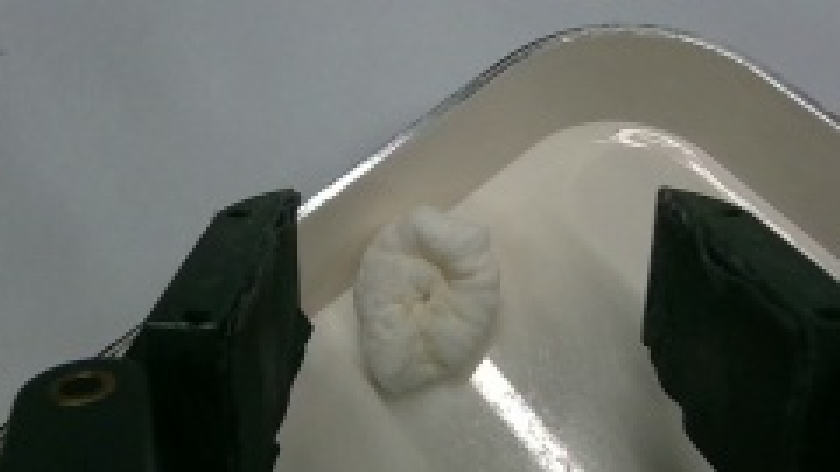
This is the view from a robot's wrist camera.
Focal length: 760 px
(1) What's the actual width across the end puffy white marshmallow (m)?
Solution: approximately 0.022 meters
